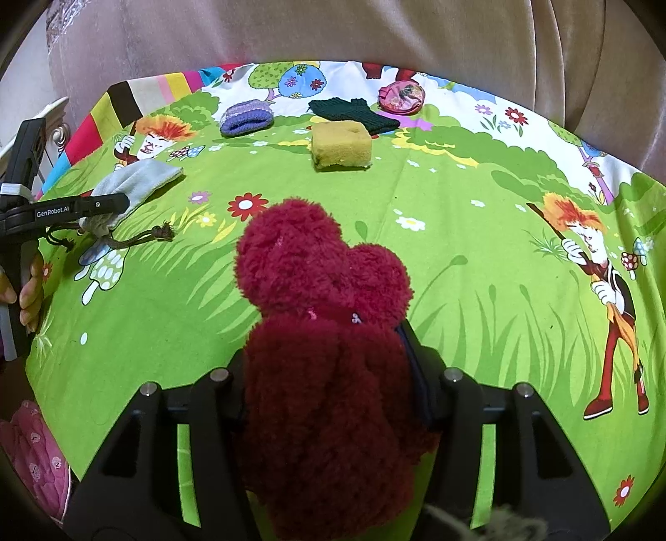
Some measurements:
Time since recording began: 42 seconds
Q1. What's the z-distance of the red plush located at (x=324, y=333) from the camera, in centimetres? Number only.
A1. 7.9

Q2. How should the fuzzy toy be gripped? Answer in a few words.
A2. Gently, around its soft body

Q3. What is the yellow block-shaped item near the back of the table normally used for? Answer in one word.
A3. Cleaning

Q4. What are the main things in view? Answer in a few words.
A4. Plush toy, sponge, folded fabrics, grippers, patterned cloth

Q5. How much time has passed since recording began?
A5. 42 seconds have passed since recording began.

